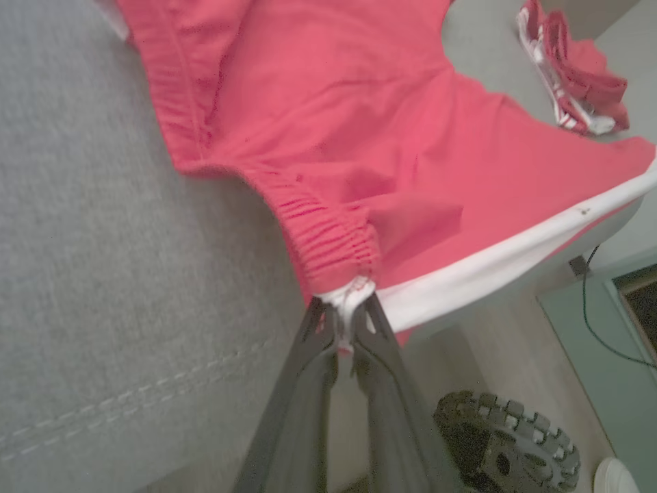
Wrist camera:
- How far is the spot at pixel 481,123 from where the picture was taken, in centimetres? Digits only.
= 24.7
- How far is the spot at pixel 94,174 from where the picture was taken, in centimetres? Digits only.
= 13.8
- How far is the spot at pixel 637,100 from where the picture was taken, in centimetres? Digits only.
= 76.9
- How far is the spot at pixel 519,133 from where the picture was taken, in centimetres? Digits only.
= 25.4
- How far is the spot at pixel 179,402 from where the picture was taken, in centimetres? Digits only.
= 13.9
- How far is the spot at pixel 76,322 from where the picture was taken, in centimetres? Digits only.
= 12.4
